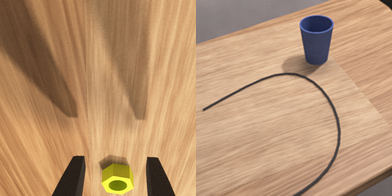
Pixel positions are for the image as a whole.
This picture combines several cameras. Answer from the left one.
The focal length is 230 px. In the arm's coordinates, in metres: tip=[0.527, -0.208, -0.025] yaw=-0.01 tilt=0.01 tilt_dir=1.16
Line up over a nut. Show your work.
Nut: pixel (117, 174)
Spot straight below the gripper: (116, 134)
Error right in the image: about 0.001 m
Error up in the image: about -0.027 m
Image right, in the arm's axes = (cos(yaw), sin(yaw)) = (cos(-0.01), sin(-0.01)) = (1.000, -0.010)
Image up, in the arm's axes = (-sin(yaw), cos(yaw)) = (0.010, 1.000)
Move = error right * image right + error up * image up = 0.001 * (1.000, -0.010) + (-0.027) * (0.010, 1.000) = (0.001, -0.027) m
New position = tip + move = (0.527, -0.208) + (0.001, -0.027) = (0.528, -0.235) m
Distance to move = sqrt(0.001^2 + (-0.027)^2) = 0.027 m
Lined up to begin with (within 0.02 m)? 0.027 >= 0.02, so no
